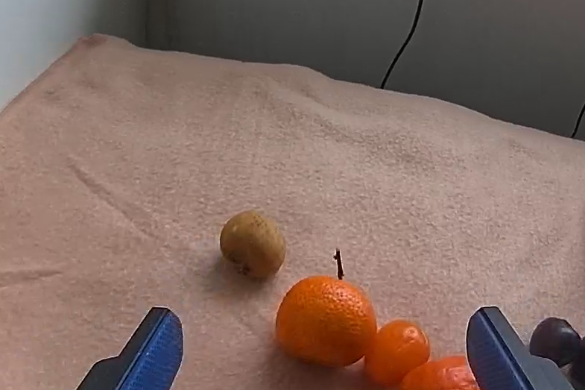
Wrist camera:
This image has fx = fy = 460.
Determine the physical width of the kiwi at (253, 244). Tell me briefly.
Edge to edge, the kiwi at (253, 244) spans 3.0 centimetres.
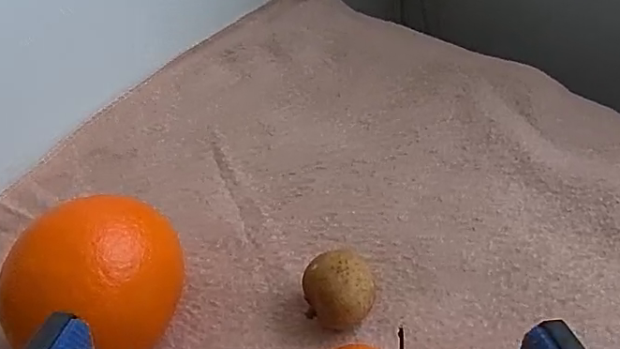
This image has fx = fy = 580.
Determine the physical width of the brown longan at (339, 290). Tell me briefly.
Edge to edge, the brown longan at (339, 290) spans 2.6 centimetres.
